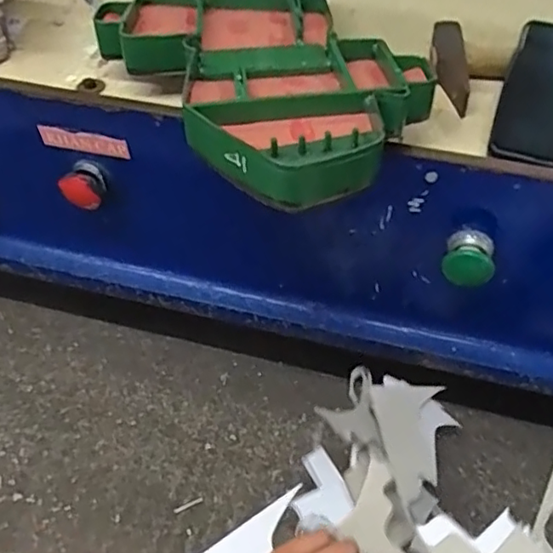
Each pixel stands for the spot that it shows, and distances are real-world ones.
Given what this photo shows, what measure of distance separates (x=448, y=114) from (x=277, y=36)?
0.154 m

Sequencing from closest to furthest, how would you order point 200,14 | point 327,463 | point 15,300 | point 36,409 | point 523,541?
point 523,541 → point 200,14 → point 327,463 → point 36,409 → point 15,300

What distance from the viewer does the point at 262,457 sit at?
0.634 meters

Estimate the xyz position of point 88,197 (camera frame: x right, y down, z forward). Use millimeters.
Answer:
(-160, -67, 530)

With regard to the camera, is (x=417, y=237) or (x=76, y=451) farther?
(x=76, y=451)

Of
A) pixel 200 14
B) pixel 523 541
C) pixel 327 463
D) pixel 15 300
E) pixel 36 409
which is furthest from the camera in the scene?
pixel 15 300

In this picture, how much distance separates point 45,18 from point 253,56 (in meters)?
0.259

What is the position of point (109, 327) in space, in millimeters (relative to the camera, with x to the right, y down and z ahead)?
(-196, 60, 737)

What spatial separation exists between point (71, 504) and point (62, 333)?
0.205 meters

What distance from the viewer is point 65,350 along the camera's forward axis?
2.378ft

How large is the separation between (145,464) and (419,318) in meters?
0.309

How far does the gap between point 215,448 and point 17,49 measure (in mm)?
429

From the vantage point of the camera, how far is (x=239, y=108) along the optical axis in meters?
0.381

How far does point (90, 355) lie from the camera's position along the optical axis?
716 millimetres

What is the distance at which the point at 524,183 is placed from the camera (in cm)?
41.9

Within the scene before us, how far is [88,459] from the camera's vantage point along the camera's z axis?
63.8 cm

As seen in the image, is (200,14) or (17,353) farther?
(17,353)

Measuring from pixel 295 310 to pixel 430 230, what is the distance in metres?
0.167

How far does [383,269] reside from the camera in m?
0.531

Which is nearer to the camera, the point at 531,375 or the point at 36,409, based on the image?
the point at 531,375

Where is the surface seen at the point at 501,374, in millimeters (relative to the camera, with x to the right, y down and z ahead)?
(202, 88, 549)

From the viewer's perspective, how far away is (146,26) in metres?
0.499

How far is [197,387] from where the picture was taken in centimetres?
68.5
